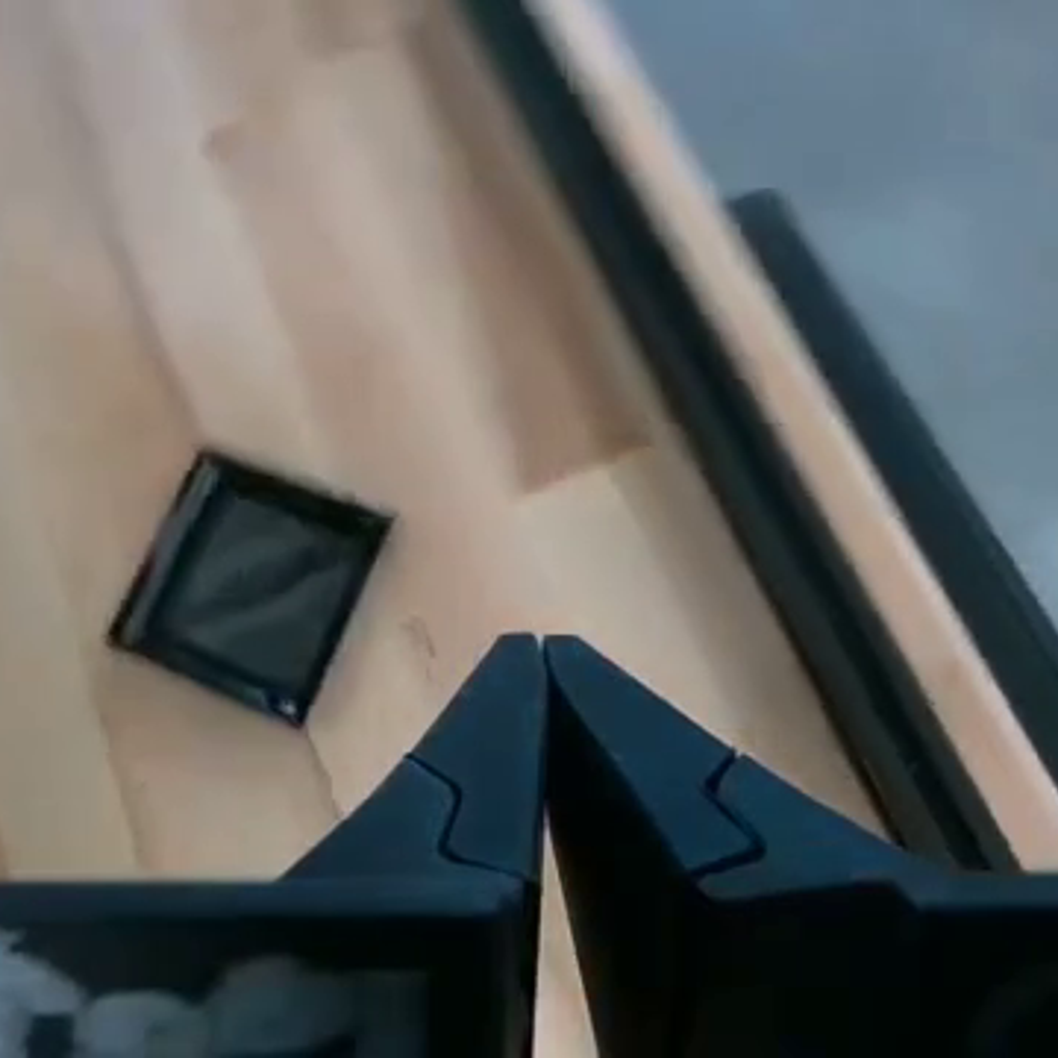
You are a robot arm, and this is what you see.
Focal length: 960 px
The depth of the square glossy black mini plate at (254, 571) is 27.2 cm.
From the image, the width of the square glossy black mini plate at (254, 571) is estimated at 5.8 cm.
